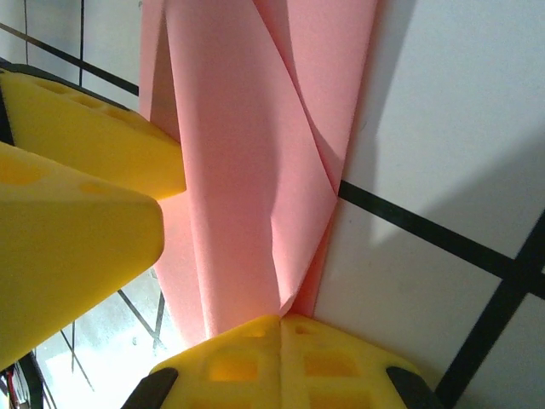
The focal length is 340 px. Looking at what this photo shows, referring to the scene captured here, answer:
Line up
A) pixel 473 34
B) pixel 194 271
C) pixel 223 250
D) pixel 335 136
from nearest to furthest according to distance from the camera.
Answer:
pixel 473 34 < pixel 335 136 < pixel 223 250 < pixel 194 271

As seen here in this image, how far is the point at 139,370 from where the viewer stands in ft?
0.55

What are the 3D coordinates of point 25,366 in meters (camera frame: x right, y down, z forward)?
(-0.255, 0.164, 0.344)

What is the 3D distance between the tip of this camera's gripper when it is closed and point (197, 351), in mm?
29

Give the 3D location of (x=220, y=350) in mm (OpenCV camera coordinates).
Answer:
(-11, 30, 71)

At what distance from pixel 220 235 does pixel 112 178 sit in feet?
0.15

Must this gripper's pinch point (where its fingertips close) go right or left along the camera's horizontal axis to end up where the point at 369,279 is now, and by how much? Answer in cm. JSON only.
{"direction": "right", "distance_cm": 2.0}

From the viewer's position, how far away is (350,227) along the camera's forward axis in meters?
0.08

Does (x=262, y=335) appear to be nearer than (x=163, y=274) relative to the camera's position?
Yes

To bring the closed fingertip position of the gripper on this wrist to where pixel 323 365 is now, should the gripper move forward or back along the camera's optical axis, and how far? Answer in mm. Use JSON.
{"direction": "back", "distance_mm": 21}

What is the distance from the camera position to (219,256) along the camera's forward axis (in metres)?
0.10

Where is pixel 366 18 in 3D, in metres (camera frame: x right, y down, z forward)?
(0.019, -0.039, 0.068)

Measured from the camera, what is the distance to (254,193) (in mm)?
90

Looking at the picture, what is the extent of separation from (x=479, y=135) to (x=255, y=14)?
59mm

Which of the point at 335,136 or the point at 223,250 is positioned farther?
the point at 223,250

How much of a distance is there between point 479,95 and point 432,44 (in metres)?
0.01

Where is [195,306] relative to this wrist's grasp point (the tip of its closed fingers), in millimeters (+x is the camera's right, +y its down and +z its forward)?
(-31, 3, 33)

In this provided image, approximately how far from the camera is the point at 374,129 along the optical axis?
0.07 meters

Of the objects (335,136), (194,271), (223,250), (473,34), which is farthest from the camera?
(194,271)

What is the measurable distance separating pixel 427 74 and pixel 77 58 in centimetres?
17.8

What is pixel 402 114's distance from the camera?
0.217 ft

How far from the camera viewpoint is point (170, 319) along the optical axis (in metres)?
0.14

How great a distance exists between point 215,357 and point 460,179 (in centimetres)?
6.0

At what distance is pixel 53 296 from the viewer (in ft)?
0.20

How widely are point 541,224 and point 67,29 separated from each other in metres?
0.22

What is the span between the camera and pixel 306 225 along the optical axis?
0.270 feet
